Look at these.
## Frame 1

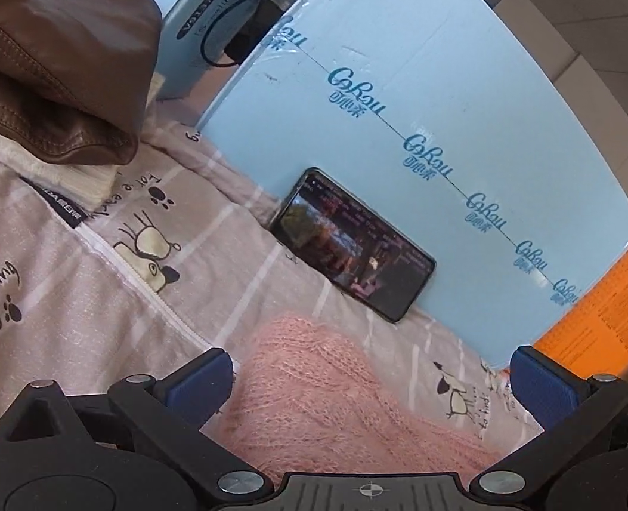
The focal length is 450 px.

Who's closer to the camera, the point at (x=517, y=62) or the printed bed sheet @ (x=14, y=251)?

The printed bed sheet @ (x=14, y=251).

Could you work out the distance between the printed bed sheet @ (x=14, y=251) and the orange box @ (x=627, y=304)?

About 705mm.

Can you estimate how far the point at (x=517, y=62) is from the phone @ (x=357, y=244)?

About 225mm.

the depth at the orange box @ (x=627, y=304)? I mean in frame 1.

About 538mm.

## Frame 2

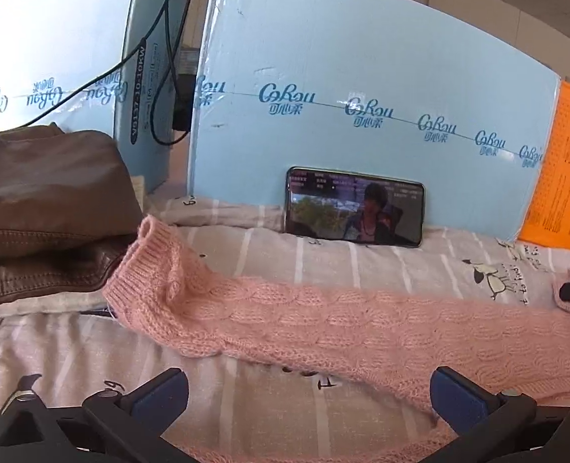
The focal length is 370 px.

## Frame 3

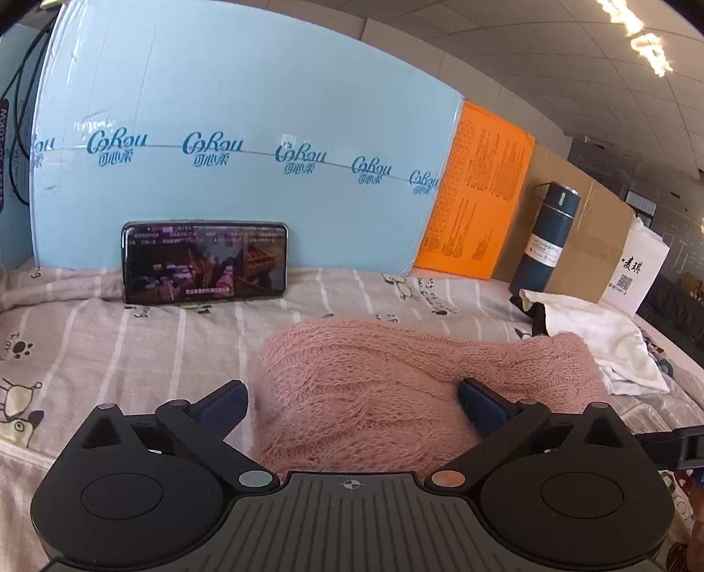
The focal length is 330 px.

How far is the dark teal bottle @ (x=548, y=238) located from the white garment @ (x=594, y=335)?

About 190mm.

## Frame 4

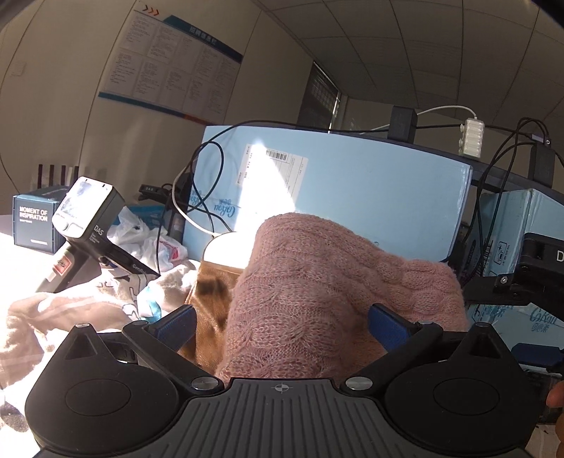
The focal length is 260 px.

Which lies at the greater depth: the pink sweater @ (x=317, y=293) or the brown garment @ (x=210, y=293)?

The brown garment.

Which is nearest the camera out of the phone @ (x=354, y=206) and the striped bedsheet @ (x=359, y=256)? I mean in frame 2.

The striped bedsheet.

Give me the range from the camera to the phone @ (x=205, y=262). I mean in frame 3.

About 278mm.

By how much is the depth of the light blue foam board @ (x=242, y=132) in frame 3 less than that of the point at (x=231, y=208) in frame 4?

199mm.

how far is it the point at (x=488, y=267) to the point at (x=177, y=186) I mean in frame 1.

About 325mm.

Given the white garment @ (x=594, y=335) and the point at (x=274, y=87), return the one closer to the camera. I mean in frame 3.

The point at (x=274, y=87).

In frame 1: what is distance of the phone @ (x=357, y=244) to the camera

About 401mm.

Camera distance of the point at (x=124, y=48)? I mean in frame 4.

About 1161mm.

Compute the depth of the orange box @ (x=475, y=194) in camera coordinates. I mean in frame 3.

About 500mm.

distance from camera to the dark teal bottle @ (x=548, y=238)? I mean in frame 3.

About 497mm.

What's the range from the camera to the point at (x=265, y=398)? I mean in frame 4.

About 55mm.

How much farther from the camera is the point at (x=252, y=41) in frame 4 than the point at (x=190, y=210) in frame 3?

1756mm.

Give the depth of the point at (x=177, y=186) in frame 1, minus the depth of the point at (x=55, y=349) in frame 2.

129mm.

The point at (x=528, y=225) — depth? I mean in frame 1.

About 431mm.

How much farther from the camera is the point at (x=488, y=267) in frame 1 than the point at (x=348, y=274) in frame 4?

283mm.

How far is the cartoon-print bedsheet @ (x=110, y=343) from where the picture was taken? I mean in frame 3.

About 189mm.

